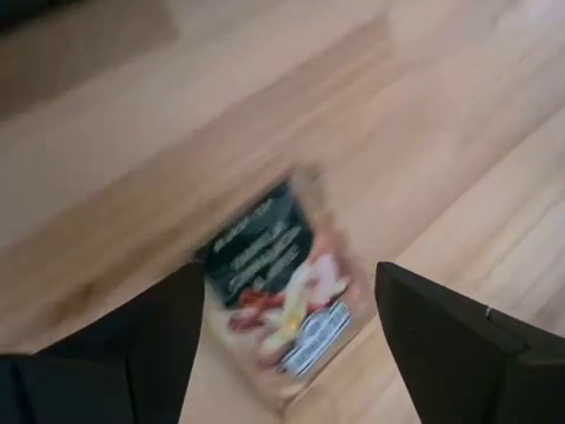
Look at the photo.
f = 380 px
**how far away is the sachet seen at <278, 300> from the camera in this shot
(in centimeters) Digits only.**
13

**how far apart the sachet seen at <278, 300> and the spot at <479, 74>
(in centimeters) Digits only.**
14

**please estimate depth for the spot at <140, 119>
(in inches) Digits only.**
4

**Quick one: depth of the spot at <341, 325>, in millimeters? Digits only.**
156

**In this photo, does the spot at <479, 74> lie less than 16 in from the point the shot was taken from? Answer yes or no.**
Yes

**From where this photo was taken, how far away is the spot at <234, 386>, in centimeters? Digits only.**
13

